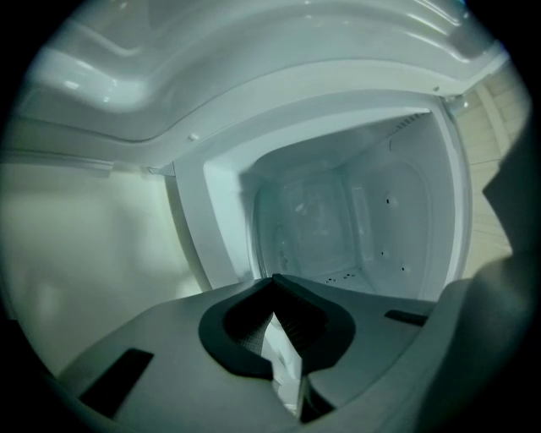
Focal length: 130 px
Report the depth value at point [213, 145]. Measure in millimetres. 68
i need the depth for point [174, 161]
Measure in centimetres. 7.5
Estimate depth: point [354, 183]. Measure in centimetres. 24.8
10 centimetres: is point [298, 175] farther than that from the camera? Yep
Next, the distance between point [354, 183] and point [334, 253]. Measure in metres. 0.186
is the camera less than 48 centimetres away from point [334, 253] Yep
